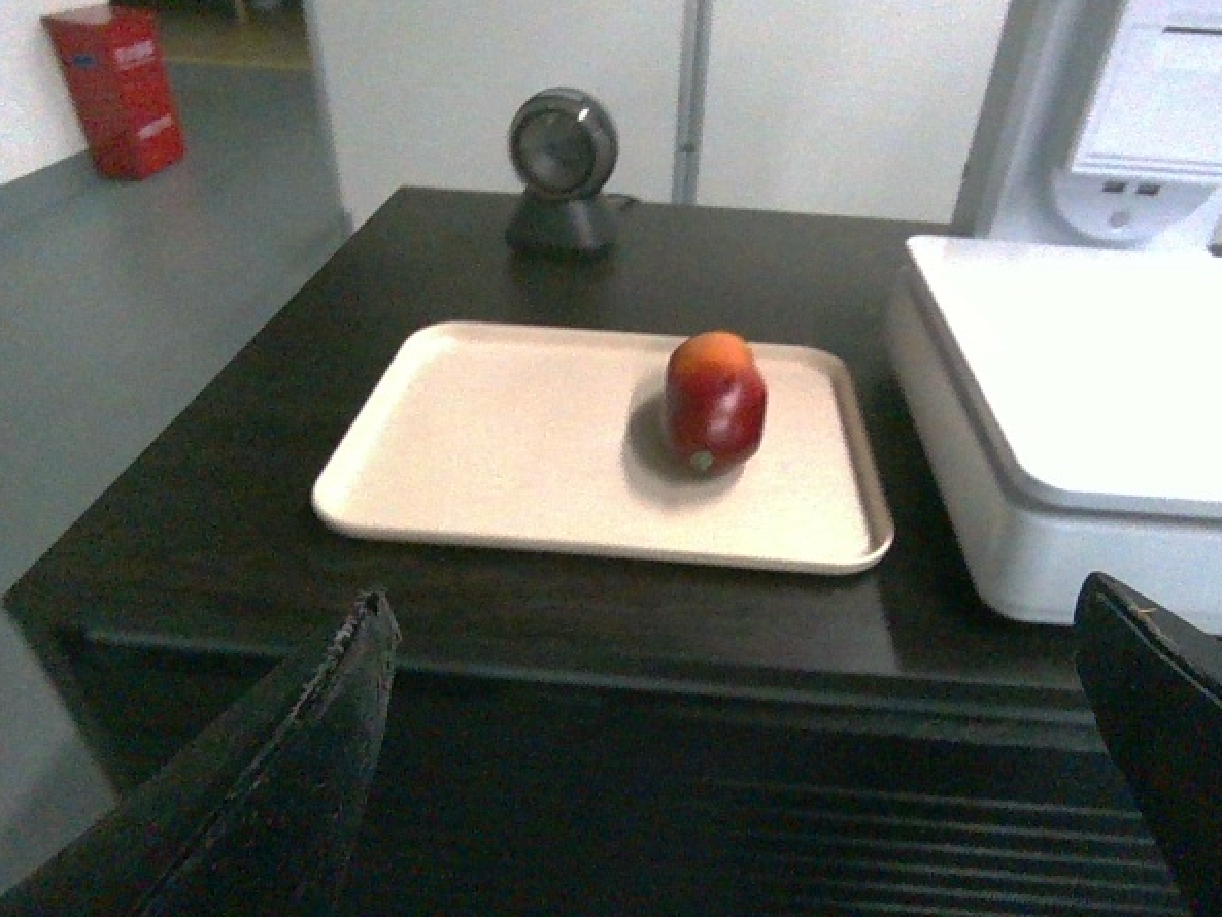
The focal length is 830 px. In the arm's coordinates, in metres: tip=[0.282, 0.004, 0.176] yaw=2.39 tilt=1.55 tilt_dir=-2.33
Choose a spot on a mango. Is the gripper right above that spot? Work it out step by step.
Mango: at (714, 398)
Spot straight below the gripper: below the picture
Gap right in the picture: about 0.033 m
Gap up in the picture: about 0.316 m
Picture right, in the arm's axes = (cos(yaw), sin(yaw)) = (cos(2.39), sin(2.39)) = (-0.731, 0.683)
Picture up, in the arm's axes = (-sin(yaw), cos(yaw)) = (-0.683, -0.731)
Move = gap right * picture right + gap up * picture up = 0.033 * (-0.731, 0.683) + 0.316 * (-0.683, -0.731) = (-0.240, -0.208) m
New position = tip + move = (0.282, 0.004) + (-0.240, -0.208) = (0.042, -0.204) m
Length of the move = sqrt((-0.240)^2 + (-0.208)^2) = 0.318 m
Lined up (within 0.02 m)? 0.318 >= 0.02, so no
